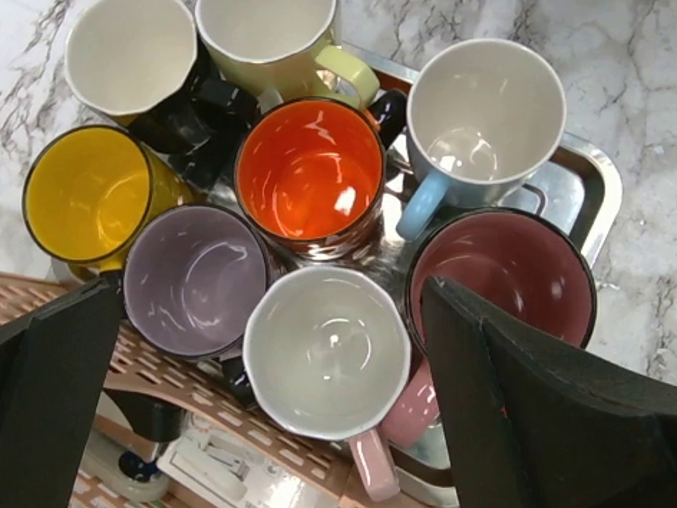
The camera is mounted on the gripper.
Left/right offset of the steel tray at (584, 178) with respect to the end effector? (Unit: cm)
right: 20.5 cm
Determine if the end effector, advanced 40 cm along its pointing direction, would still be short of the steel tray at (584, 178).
nope
